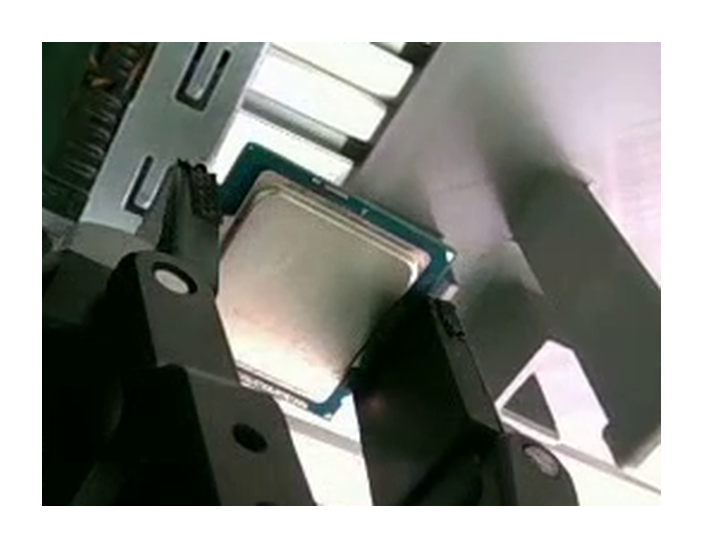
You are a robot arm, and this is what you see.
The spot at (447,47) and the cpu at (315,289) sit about 0.201m from each other.
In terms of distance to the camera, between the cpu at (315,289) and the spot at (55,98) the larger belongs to the spot at (55,98).
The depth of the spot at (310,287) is 0.149m.
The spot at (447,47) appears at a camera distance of 0.330m.
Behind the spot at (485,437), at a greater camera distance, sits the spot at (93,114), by 0.101m.
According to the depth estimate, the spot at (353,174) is 0.351m from the camera.
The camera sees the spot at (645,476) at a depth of 0.243m.
